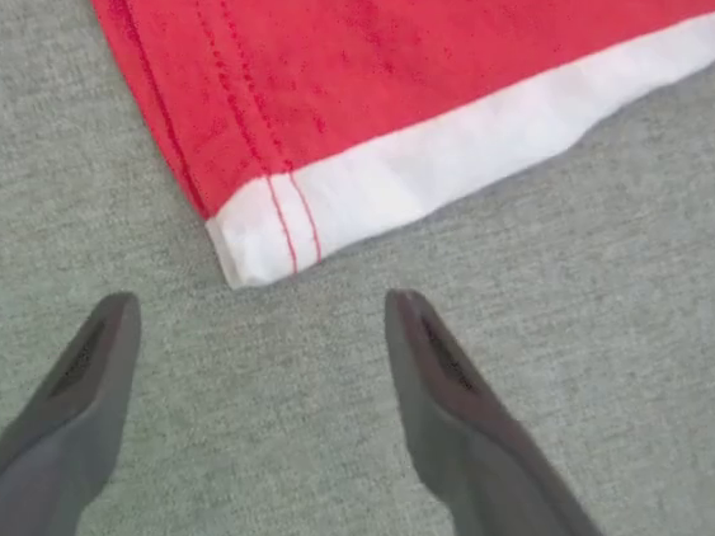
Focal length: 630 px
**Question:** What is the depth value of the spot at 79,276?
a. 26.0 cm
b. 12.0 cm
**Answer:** b

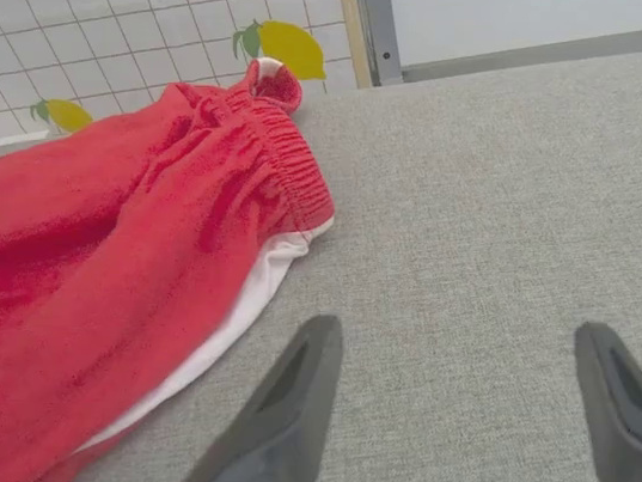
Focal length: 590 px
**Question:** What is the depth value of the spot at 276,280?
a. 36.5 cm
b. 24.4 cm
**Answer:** b

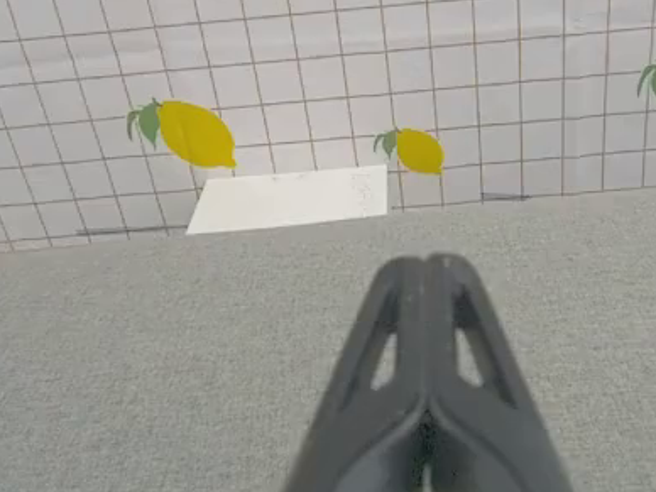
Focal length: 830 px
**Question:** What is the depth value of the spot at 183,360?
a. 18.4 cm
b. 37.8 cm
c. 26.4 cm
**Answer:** b

